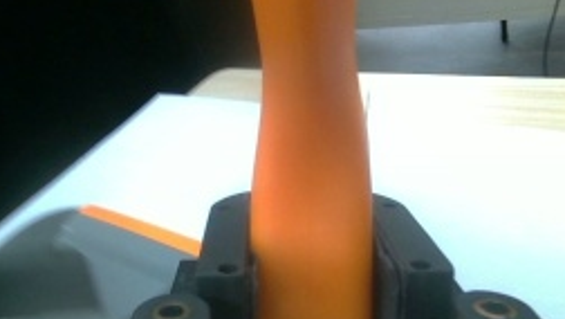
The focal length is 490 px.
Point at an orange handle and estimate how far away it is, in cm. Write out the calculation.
Pixel: (310, 203)
Edge pixels: (251, 205), (367, 203)
Size in the image = sqrt((367 - 251)**2 + (205 - 203)**2) = 116 px
Real size ~ 2.0 cm
Distance = focal length * real size / size in the image = 490 * 2.0 / 116 = 8.4 cm
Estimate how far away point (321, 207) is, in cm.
8.2
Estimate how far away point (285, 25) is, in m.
0.078
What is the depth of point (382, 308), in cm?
8.2
